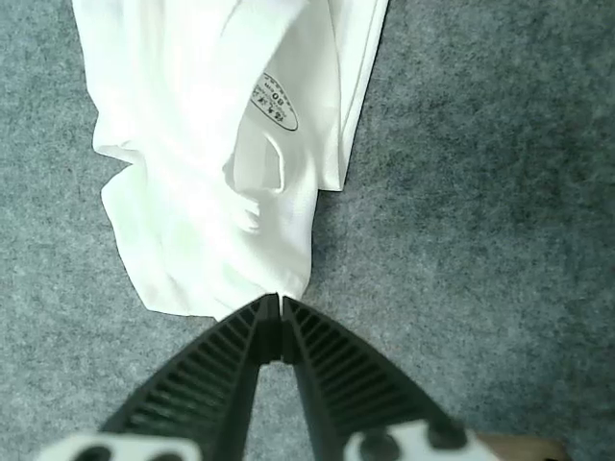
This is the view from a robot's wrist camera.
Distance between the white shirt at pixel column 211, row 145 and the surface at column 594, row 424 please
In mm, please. About 213 millimeters.
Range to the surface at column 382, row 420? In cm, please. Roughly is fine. About 8 centimeters.
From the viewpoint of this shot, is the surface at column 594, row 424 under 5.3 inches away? No.
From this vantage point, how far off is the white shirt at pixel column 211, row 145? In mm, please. About 149 millimeters.
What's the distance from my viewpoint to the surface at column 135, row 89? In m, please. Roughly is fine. About 0.16 meters.
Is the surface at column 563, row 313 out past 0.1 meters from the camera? Yes.
